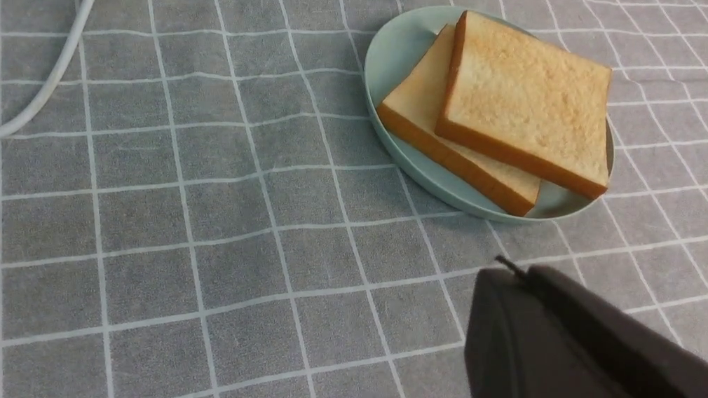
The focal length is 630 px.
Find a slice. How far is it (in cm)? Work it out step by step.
Location: (526, 99)
Endpoints: (450, 71), (605, 135)
Size in pixels = √((605 - 450)² + (135 - 71)²) = 168 px
Actual size ≈ 10.5 cm
Distance = focal length · actual size / size in pixels = 630 · 10.5 / 168 = 39.4 cm
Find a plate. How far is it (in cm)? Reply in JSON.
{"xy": [402, 41], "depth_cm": 44.3}
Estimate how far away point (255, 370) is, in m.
0.305
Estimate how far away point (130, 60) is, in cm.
38.8
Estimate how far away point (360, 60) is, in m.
0.433
